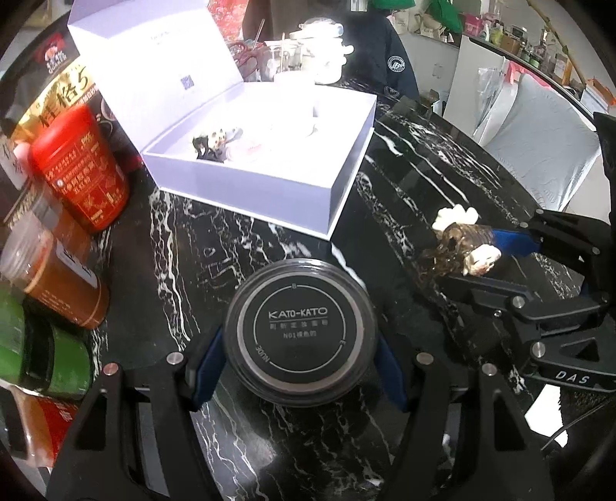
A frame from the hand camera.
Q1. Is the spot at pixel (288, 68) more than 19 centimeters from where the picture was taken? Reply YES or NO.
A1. YES

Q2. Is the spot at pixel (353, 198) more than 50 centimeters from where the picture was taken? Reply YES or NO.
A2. NO

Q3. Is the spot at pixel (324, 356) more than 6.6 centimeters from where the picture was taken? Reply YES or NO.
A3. YES

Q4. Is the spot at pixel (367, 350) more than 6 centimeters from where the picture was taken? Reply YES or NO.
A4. YES

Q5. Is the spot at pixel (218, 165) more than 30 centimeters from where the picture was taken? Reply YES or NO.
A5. NO

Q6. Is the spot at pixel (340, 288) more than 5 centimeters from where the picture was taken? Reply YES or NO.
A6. YES

